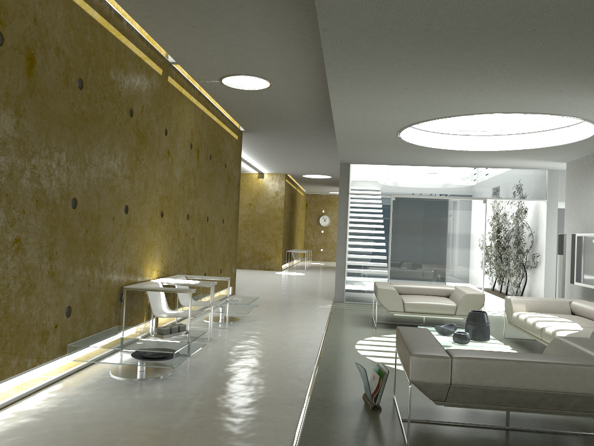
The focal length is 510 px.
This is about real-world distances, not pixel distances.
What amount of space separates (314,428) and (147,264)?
3.21 metres

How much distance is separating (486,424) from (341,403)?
1042 mm

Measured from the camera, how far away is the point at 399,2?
3.11m

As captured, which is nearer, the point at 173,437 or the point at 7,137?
the point at 173,437

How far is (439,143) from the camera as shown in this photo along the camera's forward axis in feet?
26.1

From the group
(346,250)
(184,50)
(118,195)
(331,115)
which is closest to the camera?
(118,195)

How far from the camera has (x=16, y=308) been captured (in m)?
3.60

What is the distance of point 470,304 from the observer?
7086 mm

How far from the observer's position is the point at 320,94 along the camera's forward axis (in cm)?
741

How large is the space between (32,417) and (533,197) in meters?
9.02

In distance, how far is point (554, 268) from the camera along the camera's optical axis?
378 inches

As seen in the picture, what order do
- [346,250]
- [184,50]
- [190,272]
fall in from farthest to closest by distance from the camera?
[346,250], [190,272], [184,50]

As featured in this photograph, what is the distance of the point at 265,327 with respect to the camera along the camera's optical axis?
696 cm

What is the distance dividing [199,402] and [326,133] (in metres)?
7.24

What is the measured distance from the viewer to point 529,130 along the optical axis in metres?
7.65

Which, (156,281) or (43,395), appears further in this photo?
(156,281)

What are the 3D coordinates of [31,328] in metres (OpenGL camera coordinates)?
(-1.95, -0.77, -3.78)

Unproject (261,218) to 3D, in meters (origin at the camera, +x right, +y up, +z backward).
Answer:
(-1.21, 0.15, -17.46)

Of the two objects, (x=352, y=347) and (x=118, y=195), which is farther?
(x=352, y=347)

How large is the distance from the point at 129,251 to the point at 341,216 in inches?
212

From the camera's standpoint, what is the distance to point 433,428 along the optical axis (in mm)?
3481

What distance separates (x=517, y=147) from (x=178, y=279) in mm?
5316

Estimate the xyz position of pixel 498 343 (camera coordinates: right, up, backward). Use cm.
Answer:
(216, -129, -551)
